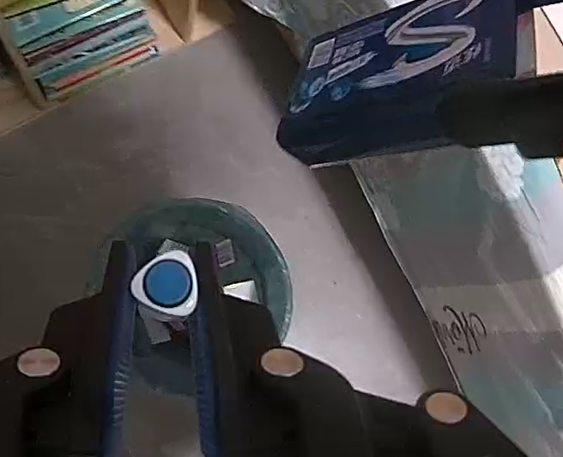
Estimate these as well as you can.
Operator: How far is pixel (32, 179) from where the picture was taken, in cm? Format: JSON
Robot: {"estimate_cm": 83.8}
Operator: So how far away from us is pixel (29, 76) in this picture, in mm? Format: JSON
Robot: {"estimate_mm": 705}
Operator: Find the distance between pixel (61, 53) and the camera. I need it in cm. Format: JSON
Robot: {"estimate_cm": 72.5}
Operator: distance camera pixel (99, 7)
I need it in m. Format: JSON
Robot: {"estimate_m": 0.674}
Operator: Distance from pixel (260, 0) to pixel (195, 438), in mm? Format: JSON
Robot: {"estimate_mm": 722}
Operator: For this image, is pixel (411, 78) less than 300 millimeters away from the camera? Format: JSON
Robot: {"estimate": true}
